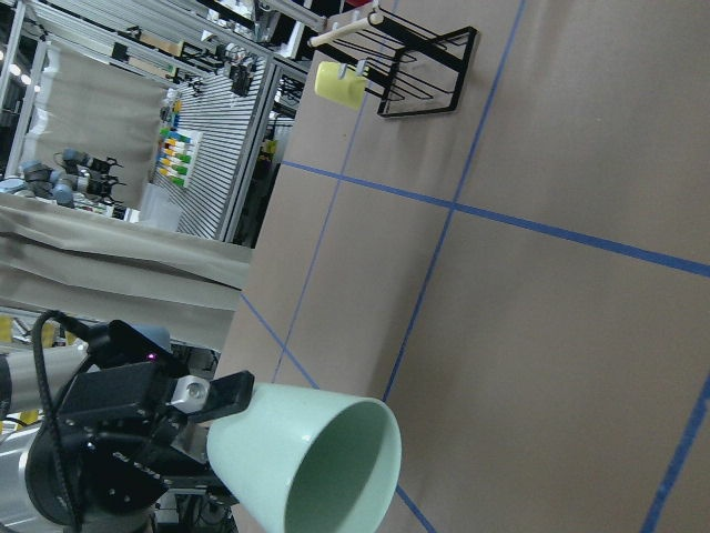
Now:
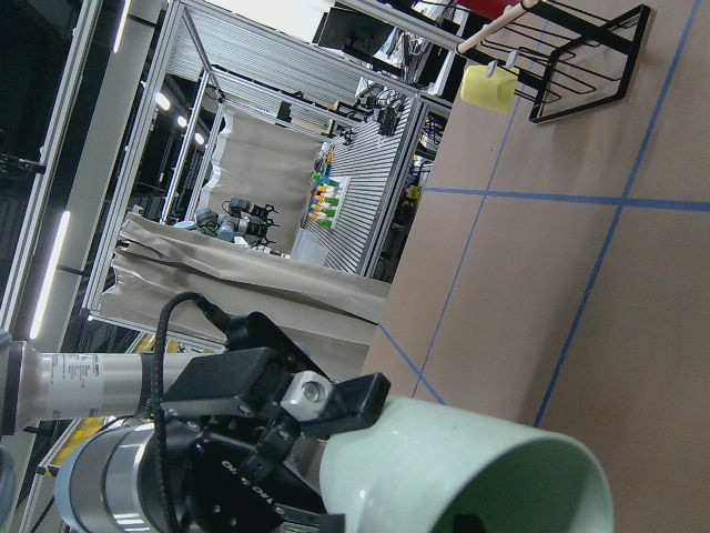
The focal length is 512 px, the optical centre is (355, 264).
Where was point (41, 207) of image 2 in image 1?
out of view
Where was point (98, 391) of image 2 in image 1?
out of view
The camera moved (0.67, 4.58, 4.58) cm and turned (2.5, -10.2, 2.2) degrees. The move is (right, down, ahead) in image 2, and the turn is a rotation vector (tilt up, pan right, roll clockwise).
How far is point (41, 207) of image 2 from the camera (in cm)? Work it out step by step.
In image 1: out of view, so can't triangulate
Depth ≈ 126.5 cm
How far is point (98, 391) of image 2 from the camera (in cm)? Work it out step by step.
In image 1: out of view, so can't triangulate
Depth ≈ 70.2 cm
